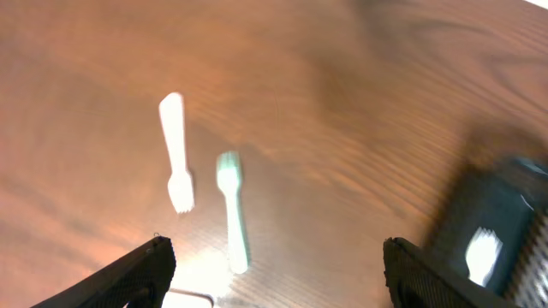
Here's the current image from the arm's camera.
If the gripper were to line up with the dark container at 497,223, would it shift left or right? right
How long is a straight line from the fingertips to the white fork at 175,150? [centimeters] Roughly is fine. 32
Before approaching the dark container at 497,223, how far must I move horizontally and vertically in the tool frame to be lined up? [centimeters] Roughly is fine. right 28 and down 16
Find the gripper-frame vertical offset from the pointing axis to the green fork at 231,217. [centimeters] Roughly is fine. down 17
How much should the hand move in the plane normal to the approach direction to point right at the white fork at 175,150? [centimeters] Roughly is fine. left 14 and down 9
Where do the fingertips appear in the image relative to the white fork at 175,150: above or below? Below.
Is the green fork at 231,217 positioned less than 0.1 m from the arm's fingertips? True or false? False.
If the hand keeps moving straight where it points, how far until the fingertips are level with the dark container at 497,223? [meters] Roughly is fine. 0.21
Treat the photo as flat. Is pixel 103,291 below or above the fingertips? Below.
